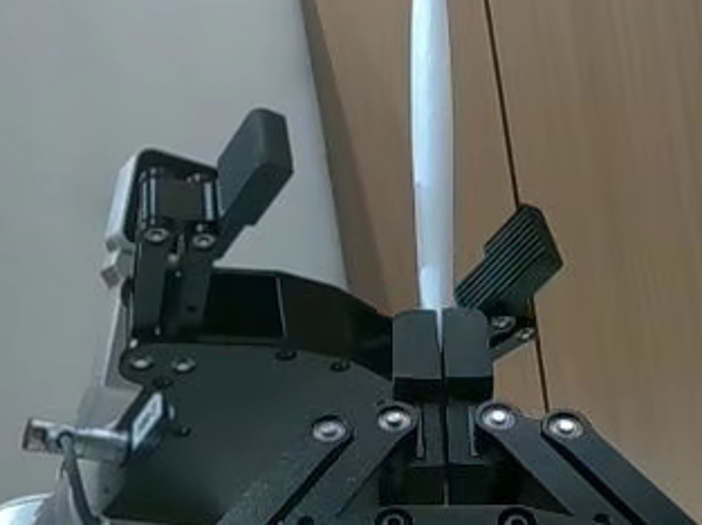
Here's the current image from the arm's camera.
the spot at (119,454) z distance from camera = 27.8 cm
closest between the spot at (263,241) and the spot at (288,389) = the spot at (288,389)
the spot at (398,234) range from camera = 88.4 cm
sensor-to-spot at (514,162) distance = 67.1 cm
